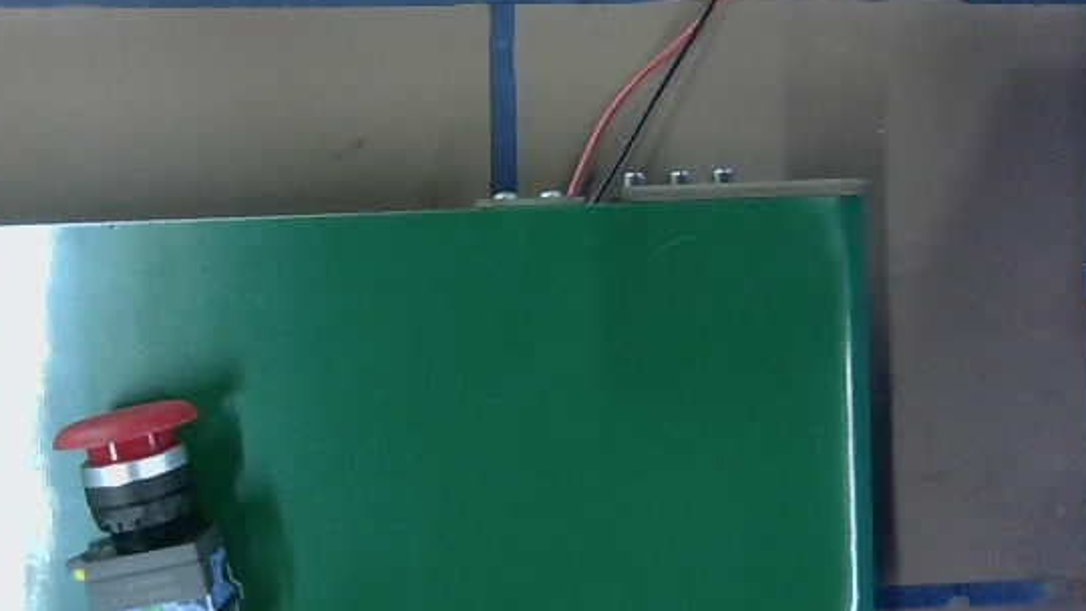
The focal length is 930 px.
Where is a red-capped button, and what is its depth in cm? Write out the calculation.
Pixel: (127, 435)
Edges: (120, 410), (132, 459)
Size in the image = √((132 − 120)² + (459 − 410)²) = 50 px
True size ≈ 1.5 cm
Depth = focal length × true size / size in the image = 930 × 1.5 / 50 = 27.9 cm
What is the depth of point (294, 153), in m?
0.35
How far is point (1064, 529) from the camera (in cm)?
37.7
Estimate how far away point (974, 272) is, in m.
0.37
